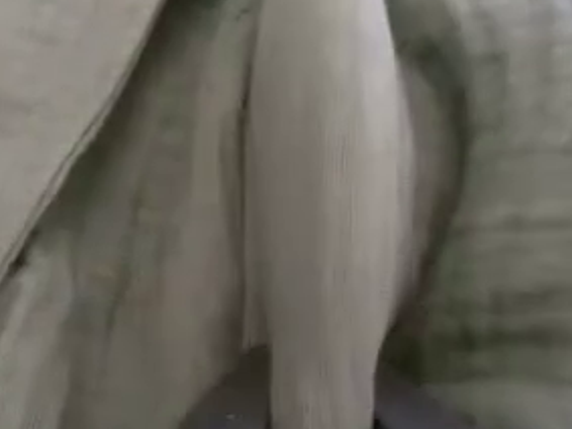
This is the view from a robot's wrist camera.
As for the spot at (229, 158) and the spot at (281, 322), the farther away is the spot at (229, 158).
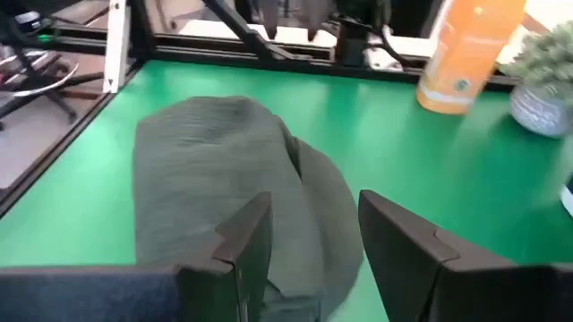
As for the spot at (425, 161) and the spot at (180, 72), the farther away is the spot at (180, 72).
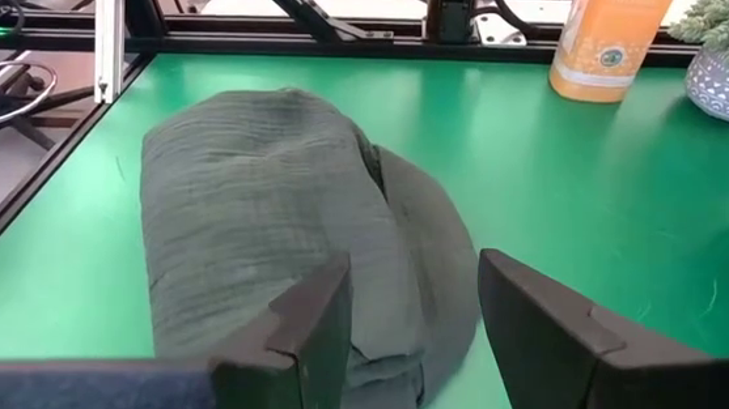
As for the spot at (461, 102) and the spot at (241, 126), the farther away is the spot at (461, 102).
